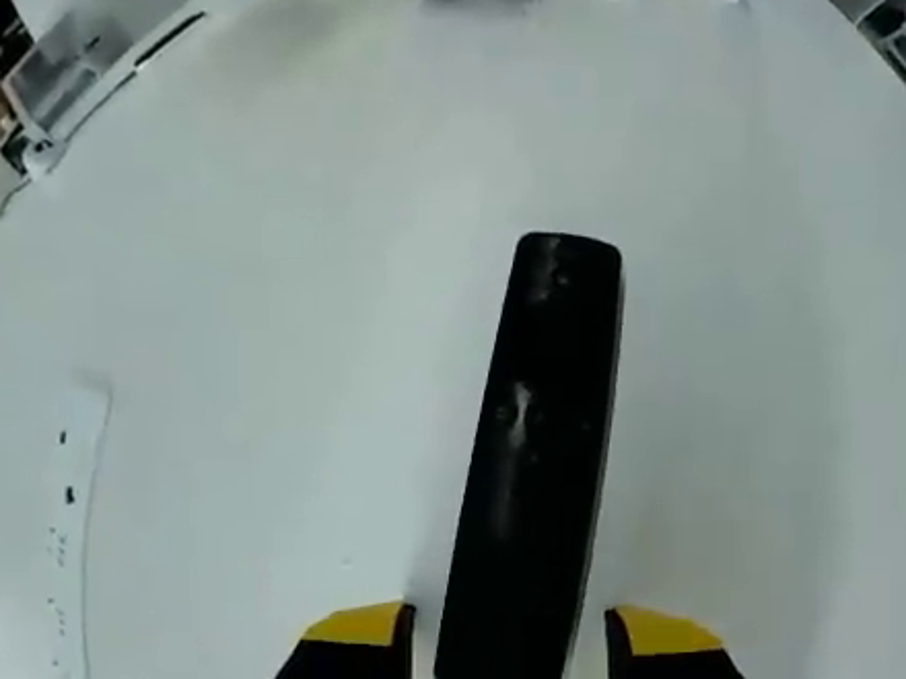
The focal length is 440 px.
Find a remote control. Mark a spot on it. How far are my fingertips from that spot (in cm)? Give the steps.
Where the fingertips would meet: at (509, 560), depth ≈ 12.4 cm
Remote control: at (528, 463), depth ≈ 11.5 cm
Ahead = object depth - fingertip depth = 11.5 - 12.4 = -0.9 cm
Right of the fingertips ≈ 0.5 cm
Down from the fingertips ≈ -3.1 cm
Total distance = √(ahead² + right² + down²) = √((-0.9)² + 0.5² + (-3.1)²) = 3.3 cm
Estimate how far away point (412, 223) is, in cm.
16.3
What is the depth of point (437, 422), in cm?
14.0
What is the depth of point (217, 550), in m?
0.127
